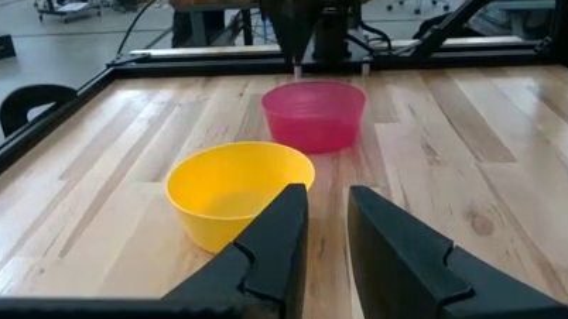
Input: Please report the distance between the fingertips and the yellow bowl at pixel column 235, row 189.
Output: About 318 millimetres
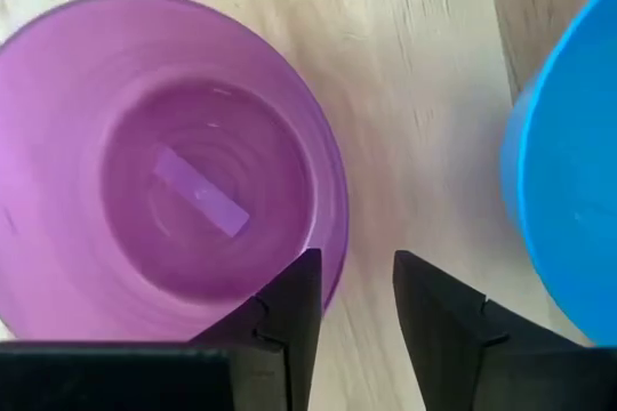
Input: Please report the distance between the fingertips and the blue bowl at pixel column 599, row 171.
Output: About 97 millimetres
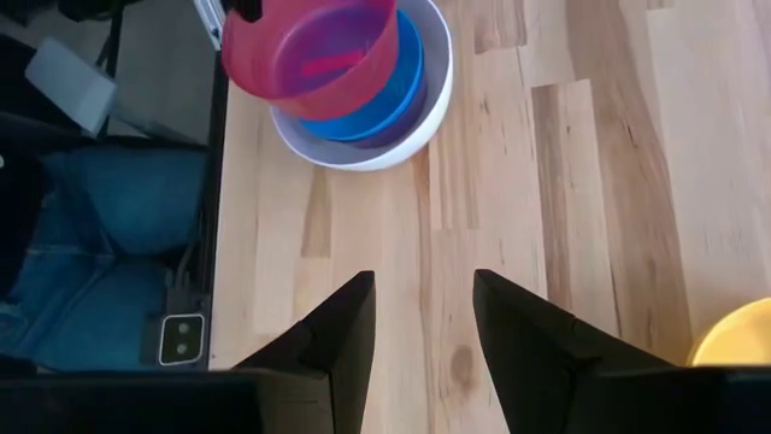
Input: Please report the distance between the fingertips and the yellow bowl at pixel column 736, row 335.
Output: About 252 millimetres
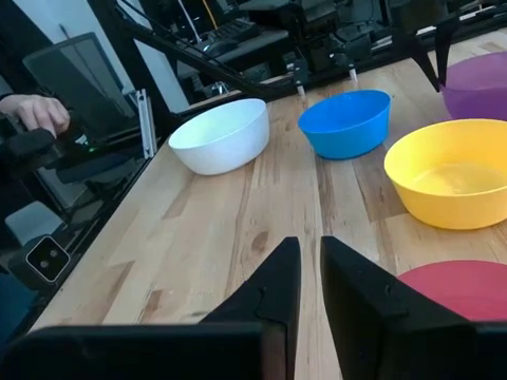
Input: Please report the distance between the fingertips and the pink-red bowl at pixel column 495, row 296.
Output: About 144 millimetres
